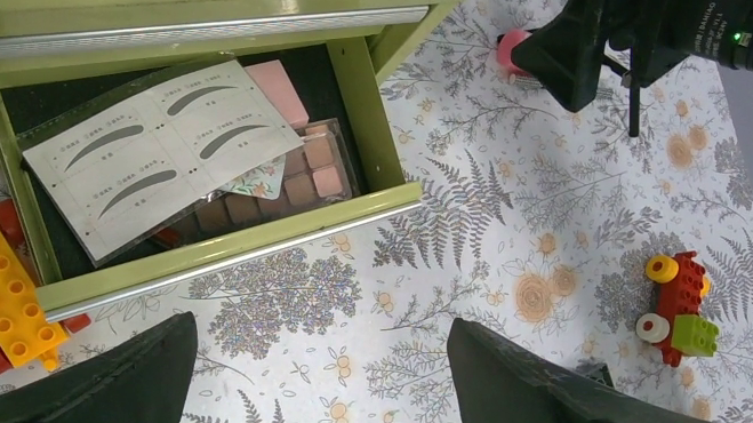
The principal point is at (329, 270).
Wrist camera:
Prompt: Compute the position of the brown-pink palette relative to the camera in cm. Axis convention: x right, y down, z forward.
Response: [-2.4, -5.9, 34.1]

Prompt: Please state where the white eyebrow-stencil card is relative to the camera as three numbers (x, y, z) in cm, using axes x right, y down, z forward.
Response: [-10.9, -7.6, 29.9]

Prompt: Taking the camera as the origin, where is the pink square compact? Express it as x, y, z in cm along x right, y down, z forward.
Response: [-3.7, -12.9, 34.5]

